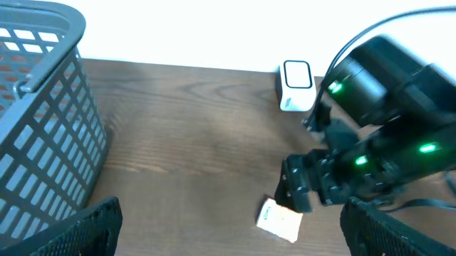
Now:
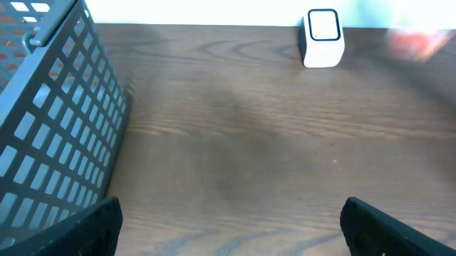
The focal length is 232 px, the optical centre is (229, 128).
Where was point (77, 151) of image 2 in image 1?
[51, 191]
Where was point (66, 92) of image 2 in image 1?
[48, 132]
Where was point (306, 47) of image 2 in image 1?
[282, 93]
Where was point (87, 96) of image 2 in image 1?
[69, 135]
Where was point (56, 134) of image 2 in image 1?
[32, 174]
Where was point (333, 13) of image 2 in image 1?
[305, 64]
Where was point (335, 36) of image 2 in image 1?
[308, 85]
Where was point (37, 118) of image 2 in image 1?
[15, 159]
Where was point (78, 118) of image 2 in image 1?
[57, 157]
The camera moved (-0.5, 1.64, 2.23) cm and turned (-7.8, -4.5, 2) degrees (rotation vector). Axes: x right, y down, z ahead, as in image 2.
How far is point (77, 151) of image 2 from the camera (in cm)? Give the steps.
Match in image 1: (51, 191)
Lens distortion: small
Without the rotation = (51, 191) rotated by (7.8, 4.5, -2) degrees = (84, 161)
Parallax in y = 161 - 151 = 10 px
Pixels from centre = 161 - 128 = 33 px
Depth = (focal length · move down - pixels from centre · move ahead) / parallax = (232 · 1.64 - 33 · 2.23) / 10 = (380.48 - 73.59) / 10 = 306.89 / 10 = 30.7 cm
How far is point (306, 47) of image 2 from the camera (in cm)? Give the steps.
Match in image 1: (282, 93)
Lens distortion: small
Without the rotation = (282, 93) rotated by (7.8, 4.5, -2) degrees = (302, 56)
Parallax in y = 56 - 47 = 9 px, too small to triangulate
Depth by eye ≈ 52.7 cm
